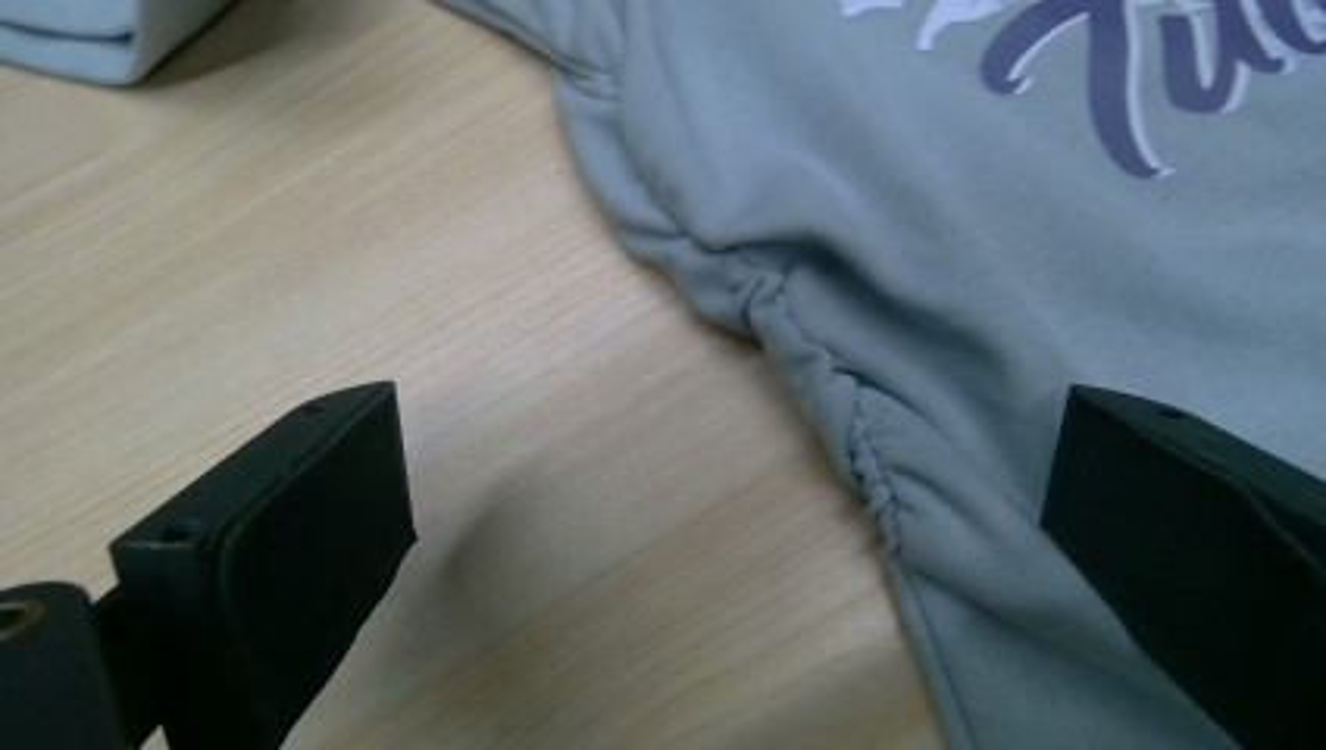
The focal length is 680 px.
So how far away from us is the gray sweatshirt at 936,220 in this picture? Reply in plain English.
Its depth is about 4.3 inches.
